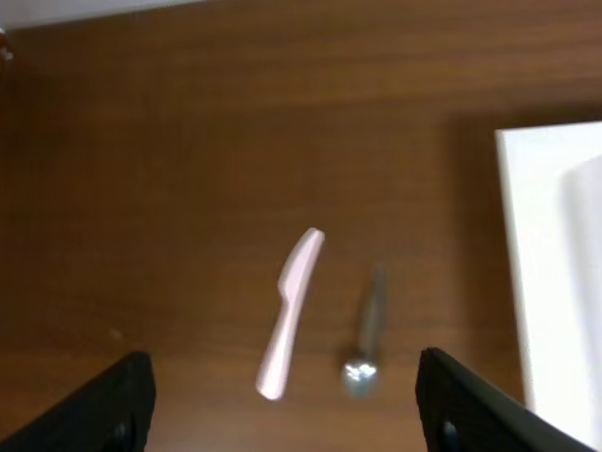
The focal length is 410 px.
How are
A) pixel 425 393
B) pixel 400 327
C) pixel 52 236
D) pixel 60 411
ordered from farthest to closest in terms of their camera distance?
pixel 52 236 → pixel 400 327 → pixel 425 393 → pixel 60 411

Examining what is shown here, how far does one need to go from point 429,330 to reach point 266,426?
0.187 metres

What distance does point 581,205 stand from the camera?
0.385m

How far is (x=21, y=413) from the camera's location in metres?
0.448

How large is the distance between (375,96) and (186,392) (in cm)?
37.3

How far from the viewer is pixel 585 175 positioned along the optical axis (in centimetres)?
38.7

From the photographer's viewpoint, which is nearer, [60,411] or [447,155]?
[60,411]

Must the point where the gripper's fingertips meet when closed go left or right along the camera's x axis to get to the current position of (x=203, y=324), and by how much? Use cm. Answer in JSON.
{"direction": "left", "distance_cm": 10.0}

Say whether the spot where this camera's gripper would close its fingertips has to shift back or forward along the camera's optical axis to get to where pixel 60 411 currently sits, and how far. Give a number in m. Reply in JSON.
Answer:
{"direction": "back", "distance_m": 0.031}

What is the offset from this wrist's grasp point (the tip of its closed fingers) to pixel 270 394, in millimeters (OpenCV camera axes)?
(-28, 136, 313)

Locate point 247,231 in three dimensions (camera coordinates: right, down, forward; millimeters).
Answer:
(-58, 6, 439)

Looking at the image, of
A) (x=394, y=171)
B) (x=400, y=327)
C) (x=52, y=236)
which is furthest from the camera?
(x=52, y=236)

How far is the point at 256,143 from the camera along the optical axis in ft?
1.492

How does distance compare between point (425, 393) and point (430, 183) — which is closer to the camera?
point (425, 393)

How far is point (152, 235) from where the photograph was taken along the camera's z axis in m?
0.457

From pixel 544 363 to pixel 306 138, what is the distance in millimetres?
316

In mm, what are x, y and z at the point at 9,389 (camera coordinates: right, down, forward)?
(-337, 189, 455)

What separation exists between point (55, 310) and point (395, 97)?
45.3cm

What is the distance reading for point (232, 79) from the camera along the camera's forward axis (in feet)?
1.552

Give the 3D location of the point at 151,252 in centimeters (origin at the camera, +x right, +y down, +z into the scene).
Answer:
(-16.9, 3.0, 45.4)

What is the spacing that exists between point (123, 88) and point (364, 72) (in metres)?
0.293

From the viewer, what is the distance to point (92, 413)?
66 mm

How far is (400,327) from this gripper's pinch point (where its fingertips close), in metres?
0.326

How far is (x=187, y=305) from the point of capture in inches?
17.20

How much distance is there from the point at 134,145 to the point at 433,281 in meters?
0.369

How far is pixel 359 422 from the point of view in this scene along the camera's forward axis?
1.281ft

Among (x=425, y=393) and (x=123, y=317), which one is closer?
(x=425, y=393)
